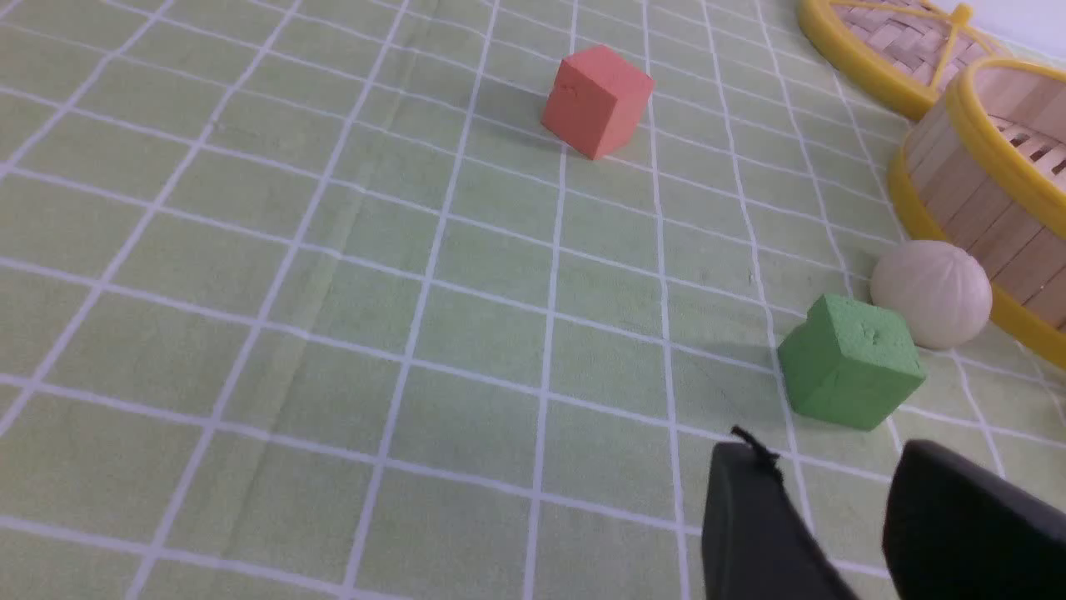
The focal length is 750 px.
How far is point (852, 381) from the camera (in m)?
0.27
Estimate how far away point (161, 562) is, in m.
0.19
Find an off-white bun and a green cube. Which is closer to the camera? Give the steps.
Off-white bun: at (930, 293), depth ≈ 33.0 cm
Green cube: at (849, 362), depth ≈ 26.8 cm
Depths: 26.8 < 33.0
Closer: green cube
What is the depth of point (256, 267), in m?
0.26
